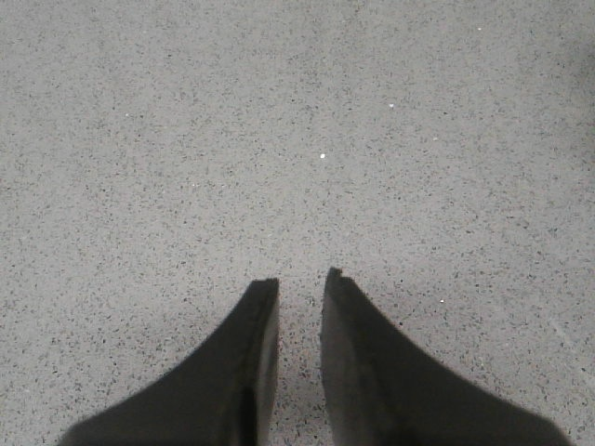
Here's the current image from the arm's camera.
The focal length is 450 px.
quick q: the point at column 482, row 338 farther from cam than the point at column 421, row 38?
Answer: no
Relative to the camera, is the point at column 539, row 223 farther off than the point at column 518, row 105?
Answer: no
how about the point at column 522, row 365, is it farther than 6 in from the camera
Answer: yes
